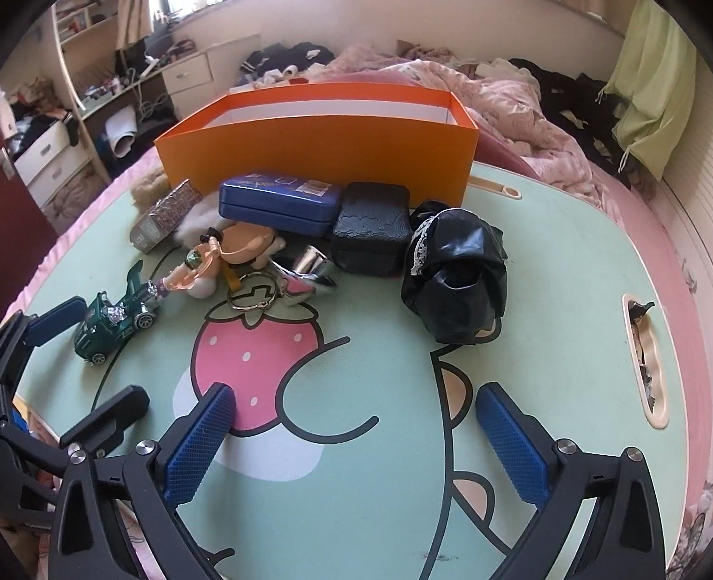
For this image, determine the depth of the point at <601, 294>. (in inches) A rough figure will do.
6 in
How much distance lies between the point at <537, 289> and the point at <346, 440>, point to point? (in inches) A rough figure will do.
6 in
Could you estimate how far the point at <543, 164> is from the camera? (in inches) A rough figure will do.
17 in
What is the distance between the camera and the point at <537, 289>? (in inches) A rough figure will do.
6 in
